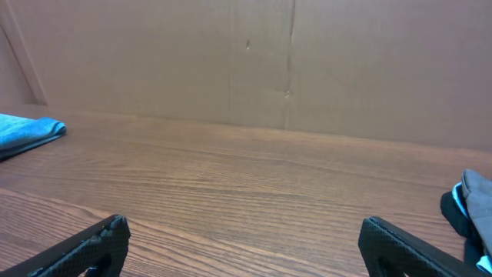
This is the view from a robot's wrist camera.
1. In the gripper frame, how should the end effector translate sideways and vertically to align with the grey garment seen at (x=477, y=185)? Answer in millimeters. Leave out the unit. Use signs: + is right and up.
321, -130
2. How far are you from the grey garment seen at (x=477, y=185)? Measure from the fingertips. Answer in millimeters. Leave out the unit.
407
